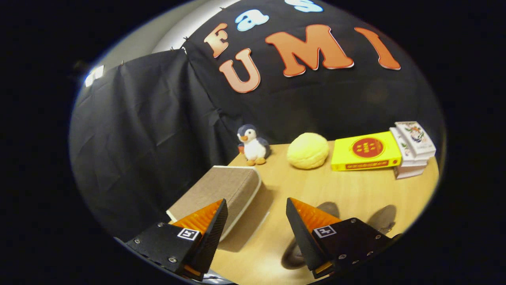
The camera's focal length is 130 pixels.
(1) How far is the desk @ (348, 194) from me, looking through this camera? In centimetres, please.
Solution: 30.7 cm
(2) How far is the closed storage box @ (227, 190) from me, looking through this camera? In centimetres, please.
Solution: 30.6 cm
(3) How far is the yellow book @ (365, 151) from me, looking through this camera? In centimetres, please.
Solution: 35.5 cm
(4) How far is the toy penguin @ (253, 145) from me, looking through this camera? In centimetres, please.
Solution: 64.4 cm
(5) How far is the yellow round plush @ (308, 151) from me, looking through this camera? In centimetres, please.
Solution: 45.2 cm
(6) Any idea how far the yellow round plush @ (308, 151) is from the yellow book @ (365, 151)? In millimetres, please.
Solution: 234 mm
